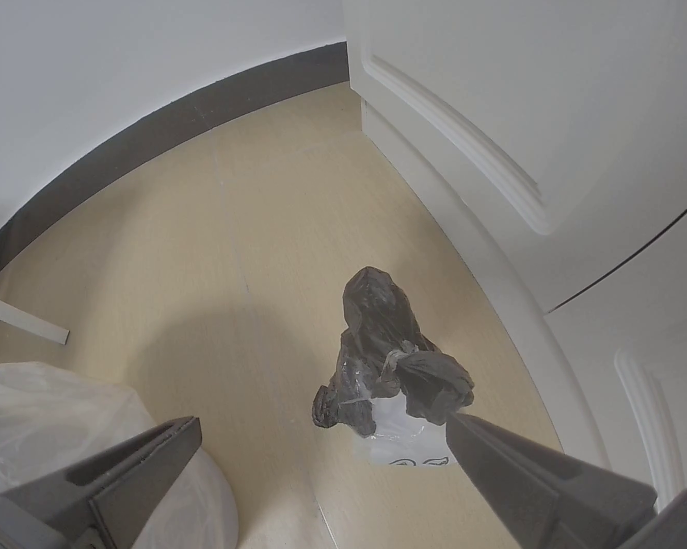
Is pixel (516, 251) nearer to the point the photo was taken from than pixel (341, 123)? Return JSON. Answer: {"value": true}
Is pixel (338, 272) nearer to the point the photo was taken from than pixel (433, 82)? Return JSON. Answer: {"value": false}
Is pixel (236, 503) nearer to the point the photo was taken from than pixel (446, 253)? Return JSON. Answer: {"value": true}
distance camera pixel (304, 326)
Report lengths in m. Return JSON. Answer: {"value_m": 0.298}
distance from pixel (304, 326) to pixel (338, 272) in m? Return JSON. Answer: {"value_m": 0.077}
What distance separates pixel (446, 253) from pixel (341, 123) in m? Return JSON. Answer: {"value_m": 0.318}
